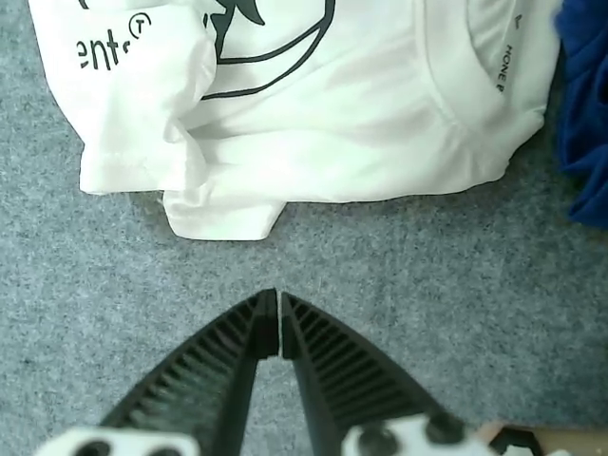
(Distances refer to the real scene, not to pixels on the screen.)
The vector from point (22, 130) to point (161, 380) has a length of 22.1cm.
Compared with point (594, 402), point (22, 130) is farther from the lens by 4.9cm.
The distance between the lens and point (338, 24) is 18.9cm.
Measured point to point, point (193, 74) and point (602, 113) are 16.6cm apart.
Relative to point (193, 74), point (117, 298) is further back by 6.9cm.
